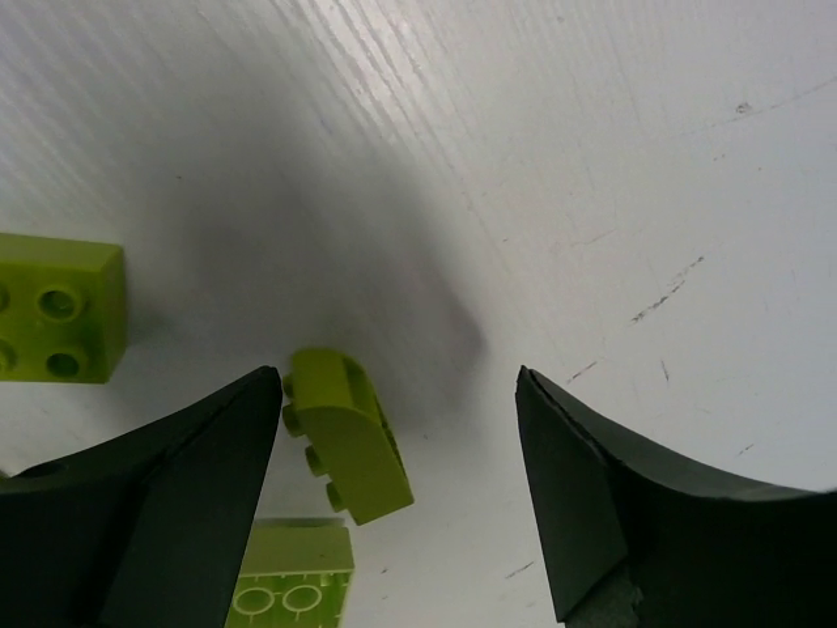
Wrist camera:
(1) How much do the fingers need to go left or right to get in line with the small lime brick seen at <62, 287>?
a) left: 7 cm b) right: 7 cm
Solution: a
